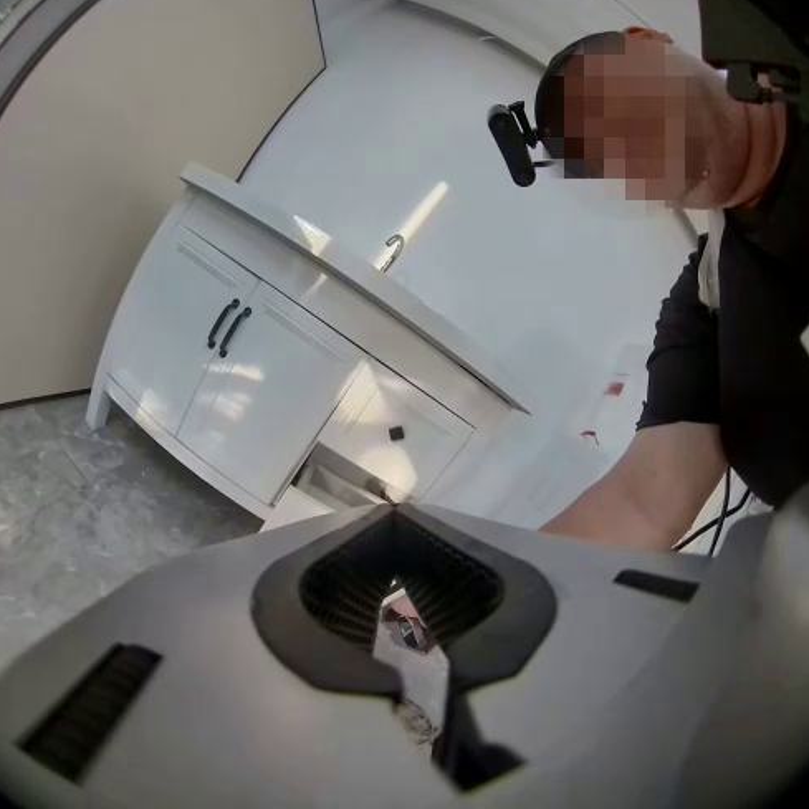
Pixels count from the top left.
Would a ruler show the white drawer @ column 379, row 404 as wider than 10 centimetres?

Yes

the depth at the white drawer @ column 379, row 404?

Roughly 55.2 centimetres

